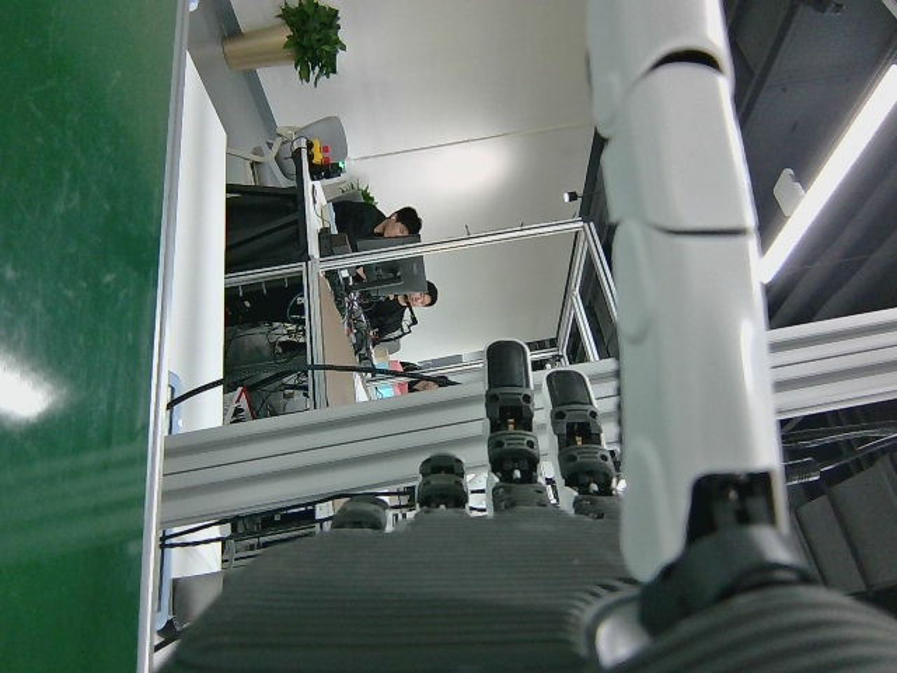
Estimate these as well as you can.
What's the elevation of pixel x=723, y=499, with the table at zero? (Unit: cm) 16.5 centimeters.
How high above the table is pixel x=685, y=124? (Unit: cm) 17.2 centimeters.
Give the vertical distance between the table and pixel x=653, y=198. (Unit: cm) 16.7 centimeters.
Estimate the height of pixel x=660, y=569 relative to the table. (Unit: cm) 15.8 centimeters.
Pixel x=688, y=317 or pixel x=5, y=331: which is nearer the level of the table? Pixel x=5, y=331.
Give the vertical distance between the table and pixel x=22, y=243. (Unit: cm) 0.0 centimeters.
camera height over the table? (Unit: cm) 13.6 centimeters.
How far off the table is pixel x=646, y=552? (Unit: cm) 15.8 centimeters.
